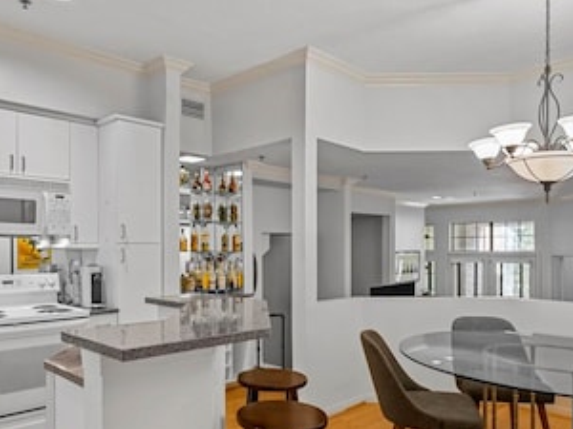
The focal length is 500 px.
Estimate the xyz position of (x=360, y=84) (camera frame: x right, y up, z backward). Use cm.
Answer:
(59, 109, -452)

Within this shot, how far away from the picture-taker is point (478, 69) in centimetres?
443

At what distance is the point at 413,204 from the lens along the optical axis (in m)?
8.85

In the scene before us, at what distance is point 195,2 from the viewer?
312cm

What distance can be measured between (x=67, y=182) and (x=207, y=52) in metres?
1.45

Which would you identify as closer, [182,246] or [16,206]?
[16,206]

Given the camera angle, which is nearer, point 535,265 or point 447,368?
point 447,368

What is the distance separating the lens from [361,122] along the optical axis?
14.8 feet

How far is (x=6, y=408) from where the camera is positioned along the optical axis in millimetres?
2863

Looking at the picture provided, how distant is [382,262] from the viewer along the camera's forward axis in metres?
7.52

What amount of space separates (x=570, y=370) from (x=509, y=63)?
102 inches

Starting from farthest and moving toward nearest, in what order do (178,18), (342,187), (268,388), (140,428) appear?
1. (342,187)
2. (178,18)
3. (268,388)
4. (140,428)

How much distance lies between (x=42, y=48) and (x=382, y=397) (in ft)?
10.8

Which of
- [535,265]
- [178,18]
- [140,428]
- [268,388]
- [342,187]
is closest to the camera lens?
[140,428]

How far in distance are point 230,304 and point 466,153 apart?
307 cm

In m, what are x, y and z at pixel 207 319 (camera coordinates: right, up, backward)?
(-0.32, -0.41, -1.89)

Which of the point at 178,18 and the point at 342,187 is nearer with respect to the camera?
the point at 178,18

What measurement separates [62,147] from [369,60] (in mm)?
2481

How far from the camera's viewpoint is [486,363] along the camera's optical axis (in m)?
2.77

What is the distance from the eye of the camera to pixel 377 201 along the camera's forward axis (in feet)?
24.1

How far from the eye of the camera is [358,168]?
17.8ft

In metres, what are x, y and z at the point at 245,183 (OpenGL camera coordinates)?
(-0.44, 0.28, -4.97)

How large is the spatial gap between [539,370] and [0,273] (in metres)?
3.47
